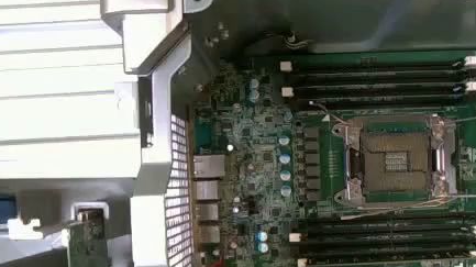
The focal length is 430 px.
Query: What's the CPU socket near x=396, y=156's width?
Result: Around 3.3 inches.
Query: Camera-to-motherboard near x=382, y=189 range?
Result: Around 13.9 inches.
